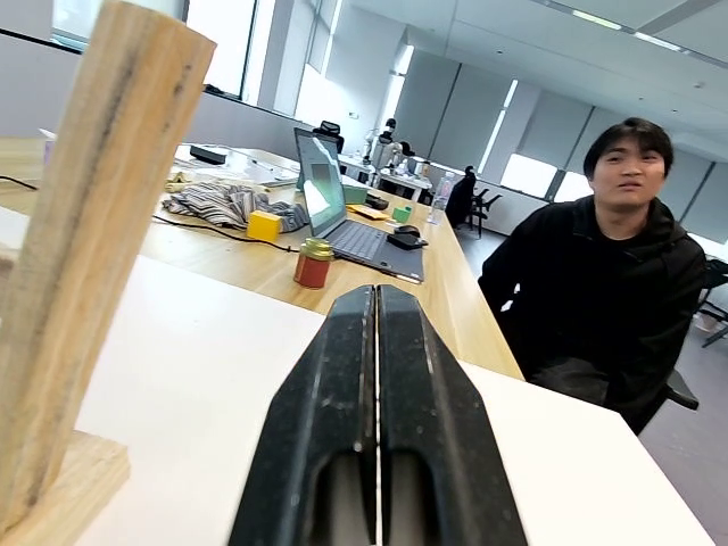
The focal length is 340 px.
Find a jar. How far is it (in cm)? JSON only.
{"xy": [316, 253], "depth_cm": 53.8}
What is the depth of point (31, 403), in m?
0.131
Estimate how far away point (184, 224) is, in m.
0.635
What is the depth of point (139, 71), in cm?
10.1
